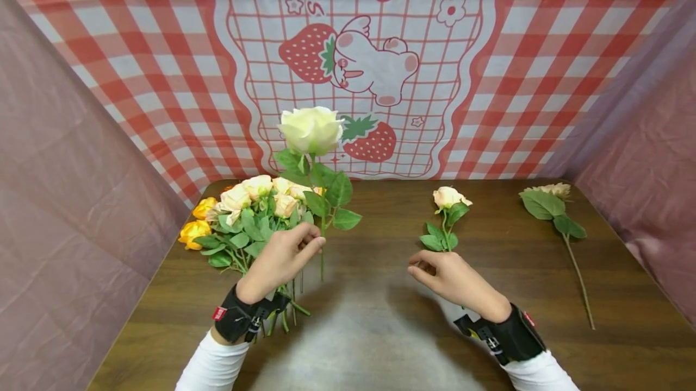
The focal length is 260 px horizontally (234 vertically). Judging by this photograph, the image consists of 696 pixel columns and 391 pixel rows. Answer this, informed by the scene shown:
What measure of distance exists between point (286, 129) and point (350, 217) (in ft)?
0.495

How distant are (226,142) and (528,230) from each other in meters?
0.745

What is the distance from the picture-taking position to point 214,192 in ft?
2.498

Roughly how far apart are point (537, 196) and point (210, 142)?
78.7 centimetres

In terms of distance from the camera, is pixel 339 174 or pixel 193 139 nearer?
pixel 339 174

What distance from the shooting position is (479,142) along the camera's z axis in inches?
24.42

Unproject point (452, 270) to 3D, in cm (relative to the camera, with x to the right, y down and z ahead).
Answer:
(16.0, 12.2, 38.2)

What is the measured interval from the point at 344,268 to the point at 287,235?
0.236 metres

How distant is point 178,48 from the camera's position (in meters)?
0.469

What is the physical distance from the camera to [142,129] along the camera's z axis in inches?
22.31

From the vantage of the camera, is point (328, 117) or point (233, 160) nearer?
point (328, 117)

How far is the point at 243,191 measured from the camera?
23.24 inches

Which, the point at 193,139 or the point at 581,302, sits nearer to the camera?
the point at 581,302

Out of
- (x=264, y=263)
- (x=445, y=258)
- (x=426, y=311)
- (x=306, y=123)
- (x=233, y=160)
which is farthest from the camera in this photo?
(x=233, y=160)

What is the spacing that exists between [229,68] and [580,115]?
73.0cm

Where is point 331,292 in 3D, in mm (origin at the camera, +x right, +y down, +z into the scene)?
(-20, 216, 527)

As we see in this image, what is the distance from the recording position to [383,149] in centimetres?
65.8

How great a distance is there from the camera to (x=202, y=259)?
1.901 feet

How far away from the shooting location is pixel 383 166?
703mm

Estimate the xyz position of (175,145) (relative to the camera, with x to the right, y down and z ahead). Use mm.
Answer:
(-405, -132, 641)

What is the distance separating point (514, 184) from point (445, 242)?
328mm

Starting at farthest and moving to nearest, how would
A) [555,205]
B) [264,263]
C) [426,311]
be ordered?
[555,205], [426,311], [264,263]

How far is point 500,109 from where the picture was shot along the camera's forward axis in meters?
0.554
